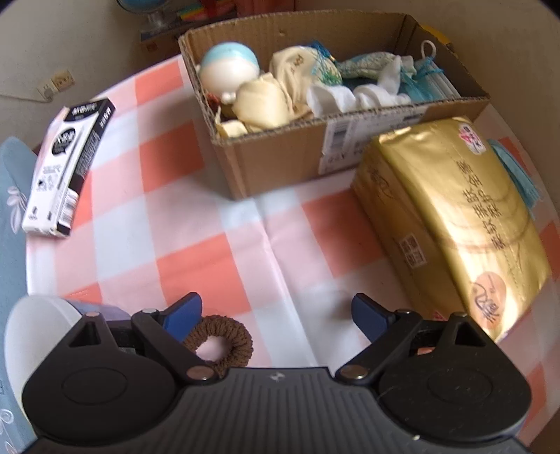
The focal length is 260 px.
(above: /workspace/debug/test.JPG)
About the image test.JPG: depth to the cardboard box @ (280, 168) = 6.0 in
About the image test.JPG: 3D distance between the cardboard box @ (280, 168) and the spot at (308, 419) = 5.3 in
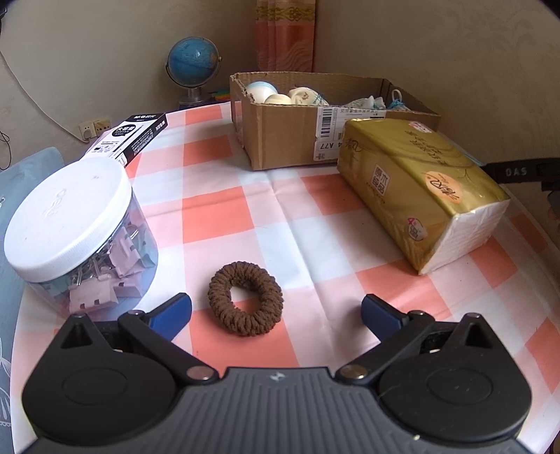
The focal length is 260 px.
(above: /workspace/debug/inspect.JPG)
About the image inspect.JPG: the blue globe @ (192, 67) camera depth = 31.0 in
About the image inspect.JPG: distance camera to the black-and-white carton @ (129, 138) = 10.8 in
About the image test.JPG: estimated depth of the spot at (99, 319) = 3.0 in
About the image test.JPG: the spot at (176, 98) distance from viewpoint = 8.7 in
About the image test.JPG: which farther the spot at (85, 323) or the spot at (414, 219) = the spot at (414, 219)
